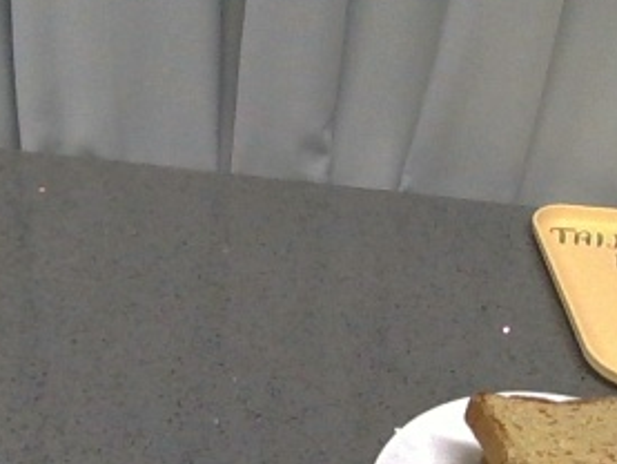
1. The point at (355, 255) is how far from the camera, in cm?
65.9
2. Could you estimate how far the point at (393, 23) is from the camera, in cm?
68.3
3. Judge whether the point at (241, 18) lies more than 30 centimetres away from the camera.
yes
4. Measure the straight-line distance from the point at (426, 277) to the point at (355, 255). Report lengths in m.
0.055
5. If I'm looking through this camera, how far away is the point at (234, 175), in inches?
29.8
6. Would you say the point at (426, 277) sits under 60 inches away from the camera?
yes
